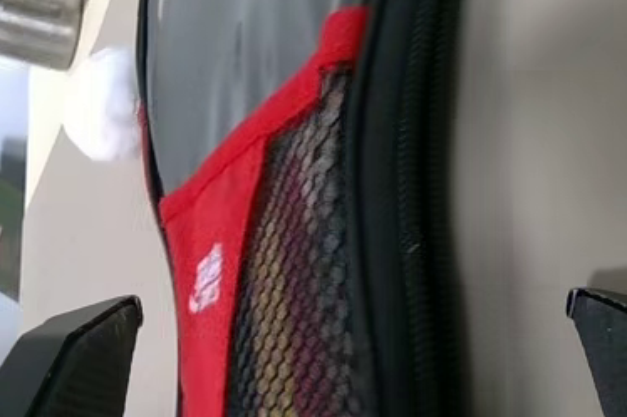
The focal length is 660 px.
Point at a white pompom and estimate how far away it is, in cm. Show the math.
Position in the image: (99, 108)
Edge pixels: (98, 53), (102, 160)
Apparent span = sqrt((102 - 98)^2 + (160 - 53)^2) = 107 px
Actual span: about 5.3 cm
Distance = focal length * actual span / apparent span = 660 * 5.3 / 107 = 32.7 cm
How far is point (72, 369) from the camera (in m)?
0.075
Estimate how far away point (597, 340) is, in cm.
9.5
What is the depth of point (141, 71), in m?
0.268
